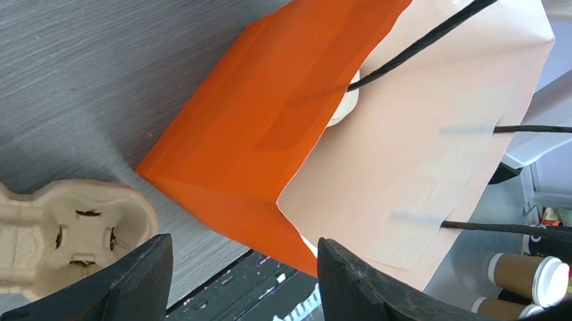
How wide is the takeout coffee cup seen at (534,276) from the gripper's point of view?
74mm.
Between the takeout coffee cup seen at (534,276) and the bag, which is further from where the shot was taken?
The takeout coffee cup.
